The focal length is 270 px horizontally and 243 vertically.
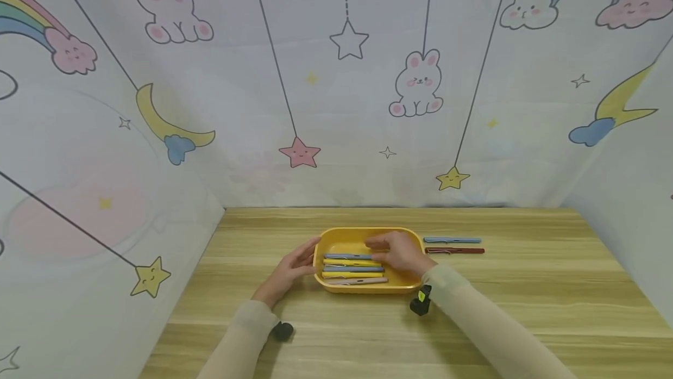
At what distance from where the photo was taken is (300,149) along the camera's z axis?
0.665 m

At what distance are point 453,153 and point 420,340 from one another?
1.501ft

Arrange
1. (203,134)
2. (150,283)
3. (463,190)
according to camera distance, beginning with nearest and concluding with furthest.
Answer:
(150,283) → (203,134) → (463,190)

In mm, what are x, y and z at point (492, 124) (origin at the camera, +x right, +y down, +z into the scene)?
(351, -162, 584)

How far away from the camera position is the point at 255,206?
0.807m

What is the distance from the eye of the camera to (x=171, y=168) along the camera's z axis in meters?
0.609

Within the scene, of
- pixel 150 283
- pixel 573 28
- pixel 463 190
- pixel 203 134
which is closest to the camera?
pixel 573 28

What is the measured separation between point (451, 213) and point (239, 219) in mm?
605

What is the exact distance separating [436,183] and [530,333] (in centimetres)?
42.4

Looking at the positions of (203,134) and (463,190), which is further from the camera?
(463,190)

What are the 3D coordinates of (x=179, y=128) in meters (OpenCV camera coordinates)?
(-0.364, -0.159, 0.630)

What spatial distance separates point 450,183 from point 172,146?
699 millimetres

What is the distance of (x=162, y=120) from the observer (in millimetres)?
603

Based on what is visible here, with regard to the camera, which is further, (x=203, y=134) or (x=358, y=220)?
(x=358, y=220)

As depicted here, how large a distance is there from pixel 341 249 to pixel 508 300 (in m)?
0.370

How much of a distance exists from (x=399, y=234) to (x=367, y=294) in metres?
0.161

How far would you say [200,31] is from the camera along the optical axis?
48.4 centimetres

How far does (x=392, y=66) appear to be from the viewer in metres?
0.487

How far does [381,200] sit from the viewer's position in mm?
768

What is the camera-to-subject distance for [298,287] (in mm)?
614

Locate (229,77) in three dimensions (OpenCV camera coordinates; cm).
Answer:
(-21.8, -25.2, 54.7)

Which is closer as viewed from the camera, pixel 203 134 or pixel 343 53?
pixel 343 53

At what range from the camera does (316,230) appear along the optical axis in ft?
2.384
